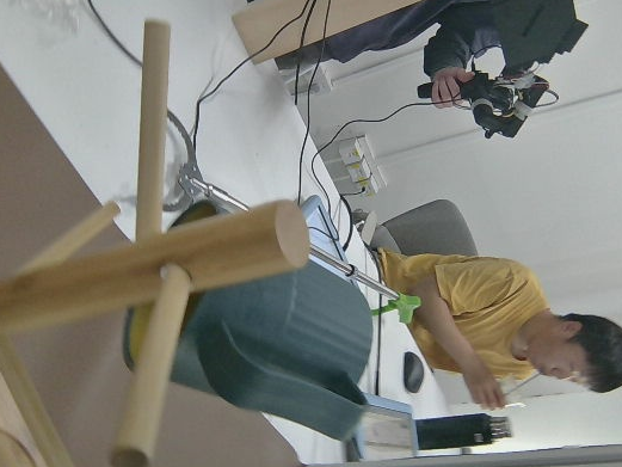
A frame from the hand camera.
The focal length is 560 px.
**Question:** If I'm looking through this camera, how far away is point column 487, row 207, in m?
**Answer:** 2.637m.

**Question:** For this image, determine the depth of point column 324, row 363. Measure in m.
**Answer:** 0.254m.

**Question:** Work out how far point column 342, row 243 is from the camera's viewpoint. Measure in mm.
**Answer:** 1211mm.

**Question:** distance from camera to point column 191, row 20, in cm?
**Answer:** 88.6cm.

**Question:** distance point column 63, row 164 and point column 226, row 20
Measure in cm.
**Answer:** 60.7cm.

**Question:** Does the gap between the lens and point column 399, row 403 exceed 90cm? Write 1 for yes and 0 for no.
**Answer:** 1

